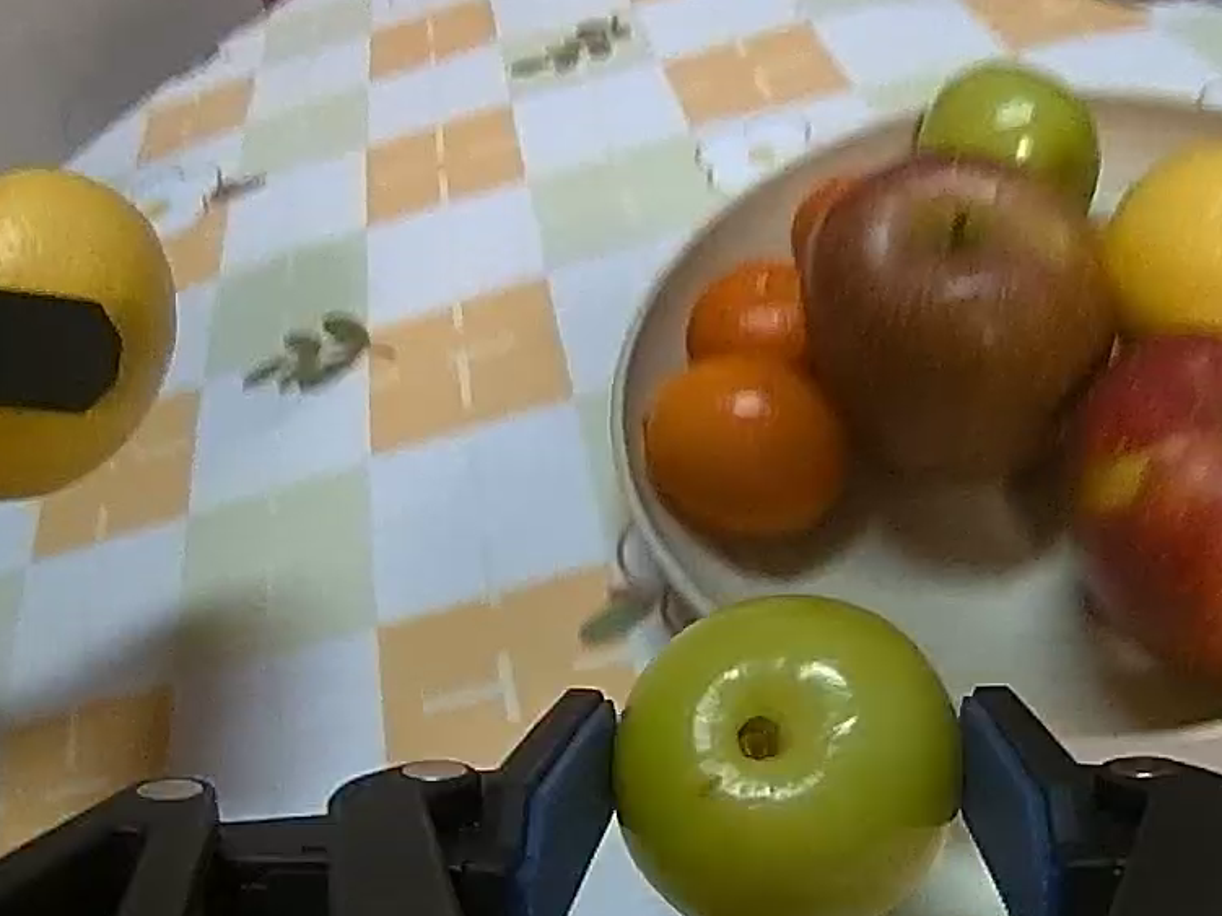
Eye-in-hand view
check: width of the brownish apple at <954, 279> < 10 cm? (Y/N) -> Y
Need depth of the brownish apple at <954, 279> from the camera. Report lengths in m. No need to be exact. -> 0.22 m
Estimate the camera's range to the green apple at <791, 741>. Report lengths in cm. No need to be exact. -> 12 cm
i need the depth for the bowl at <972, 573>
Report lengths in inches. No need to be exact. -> 9 in
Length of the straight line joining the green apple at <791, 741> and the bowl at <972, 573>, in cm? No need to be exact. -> 12 cm
